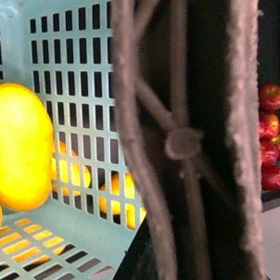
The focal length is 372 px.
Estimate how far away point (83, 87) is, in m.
0.299
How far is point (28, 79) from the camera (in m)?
0.326
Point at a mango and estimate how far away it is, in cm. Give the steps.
Pixel: (15, 145)
Endpoints: (15, 83), (15, 210)
Apparent size = 210 − 83 = 127 px
Physical size ≈ 10.1 cm
Depth = focal length × physical size / apparent size = 372 × 10.1 / 127 = 29.6 cm
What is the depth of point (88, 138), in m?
0.304
